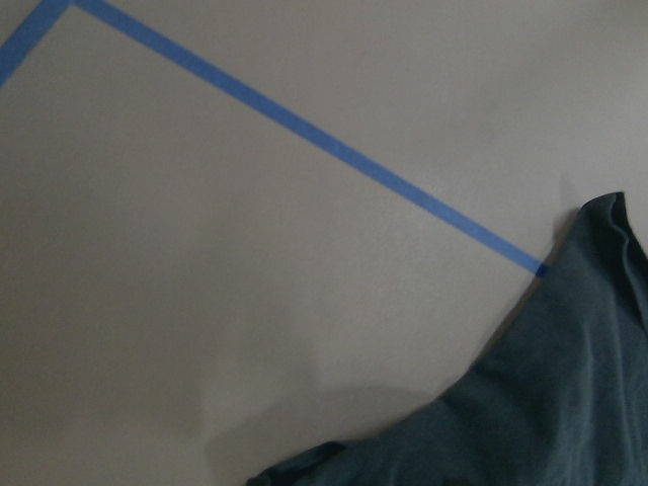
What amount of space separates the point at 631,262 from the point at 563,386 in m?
0.101

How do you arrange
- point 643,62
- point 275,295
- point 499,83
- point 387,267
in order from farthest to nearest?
point 643,62, point 499,83, point 387,267, point 275,295

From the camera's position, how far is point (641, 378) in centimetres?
28.1

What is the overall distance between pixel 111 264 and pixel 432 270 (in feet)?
0.515

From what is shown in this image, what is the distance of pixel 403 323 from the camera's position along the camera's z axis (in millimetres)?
238

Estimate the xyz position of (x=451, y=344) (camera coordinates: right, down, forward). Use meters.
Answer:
(0.066, 0.052, 0.246)

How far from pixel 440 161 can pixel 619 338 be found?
0.152 metres

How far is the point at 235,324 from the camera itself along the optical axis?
206mm

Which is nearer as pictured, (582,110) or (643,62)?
(582,110)

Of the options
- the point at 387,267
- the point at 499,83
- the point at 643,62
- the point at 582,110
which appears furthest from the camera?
the point at 643,62

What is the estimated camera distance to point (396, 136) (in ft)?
0.865

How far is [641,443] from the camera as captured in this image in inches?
10.78

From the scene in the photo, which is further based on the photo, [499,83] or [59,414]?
[499,83]

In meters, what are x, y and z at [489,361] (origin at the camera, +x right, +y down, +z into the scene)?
(0.087, 0.062, 0.249)

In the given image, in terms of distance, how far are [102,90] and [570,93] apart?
0.989 feet

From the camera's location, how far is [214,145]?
0.221 meters

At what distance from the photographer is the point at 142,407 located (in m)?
0.184

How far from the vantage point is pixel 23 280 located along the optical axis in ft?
0.586

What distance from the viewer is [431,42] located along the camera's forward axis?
29.2 cm

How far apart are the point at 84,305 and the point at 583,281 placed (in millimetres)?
270

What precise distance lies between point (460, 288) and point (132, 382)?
169 millimetres

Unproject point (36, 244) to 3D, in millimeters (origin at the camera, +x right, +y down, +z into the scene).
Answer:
(-112, 0, 183)

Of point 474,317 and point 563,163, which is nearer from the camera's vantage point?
point 474,317
